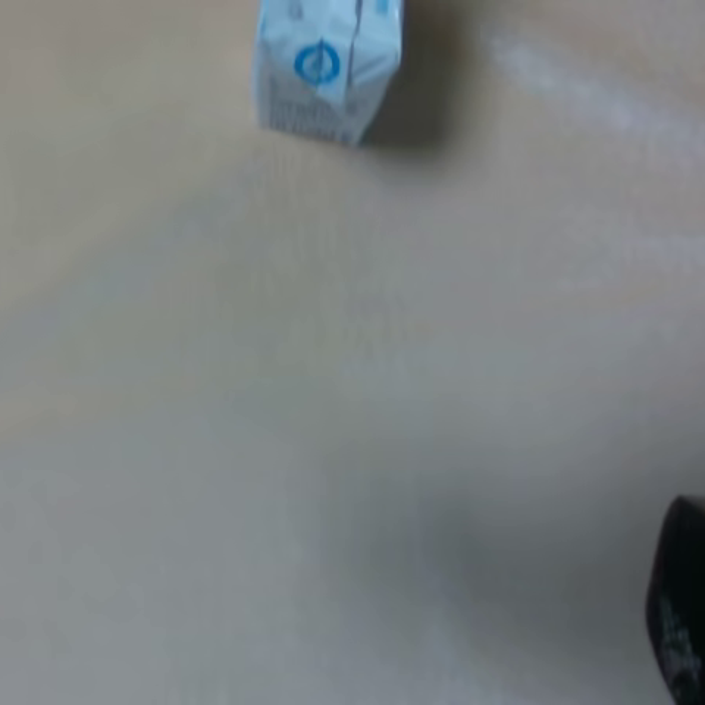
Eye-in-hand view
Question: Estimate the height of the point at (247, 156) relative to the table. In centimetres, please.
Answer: Approx. 0 cm

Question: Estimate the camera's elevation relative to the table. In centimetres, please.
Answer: Approx. 36 cm

